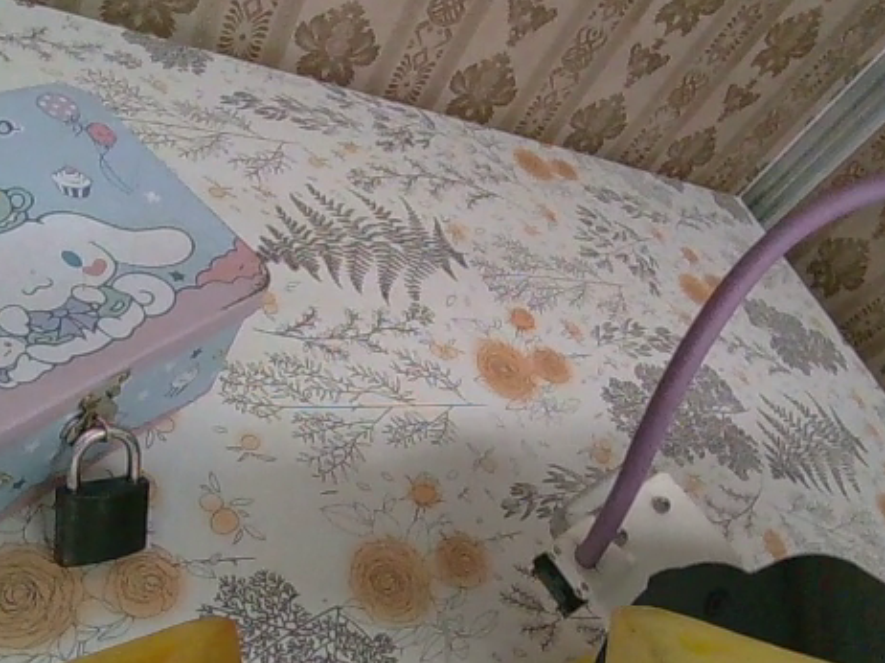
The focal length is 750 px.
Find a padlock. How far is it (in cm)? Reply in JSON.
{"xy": [100, 514], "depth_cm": 26.4}
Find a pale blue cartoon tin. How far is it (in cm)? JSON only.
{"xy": [10, 274], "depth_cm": 24.6}
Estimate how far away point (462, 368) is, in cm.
44.4
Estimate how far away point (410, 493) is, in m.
0.368
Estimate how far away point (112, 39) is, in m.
0.476
